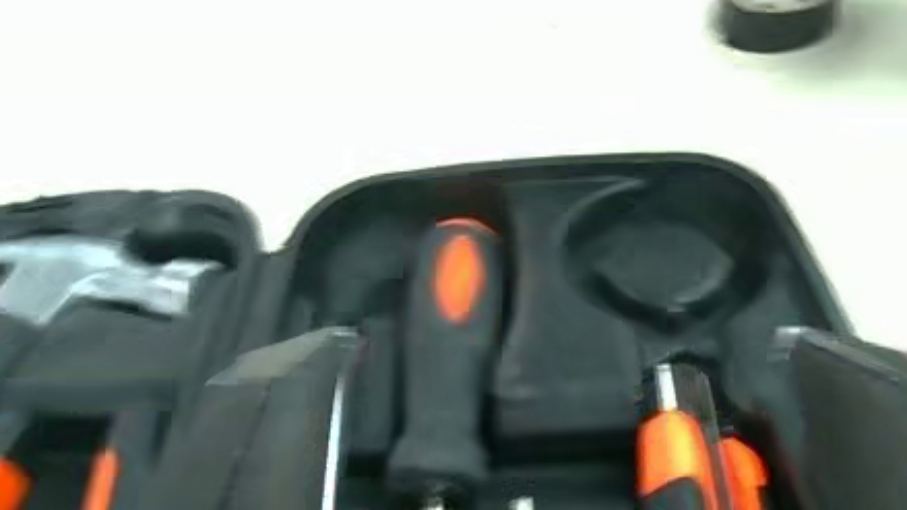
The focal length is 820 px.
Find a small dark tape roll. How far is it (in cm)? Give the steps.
Location: (782, 1)
Opposite edges: (720, 3), (839, 3)
Size in the image = 839 - 720 = 119 px
Real size ≈ 4.6 cm
Distance = focal length · real size / size in the image = 820 · 4.6 / 119 = 31.7 cm
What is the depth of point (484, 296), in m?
0.210
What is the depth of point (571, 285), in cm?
21.2
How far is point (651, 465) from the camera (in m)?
0.174
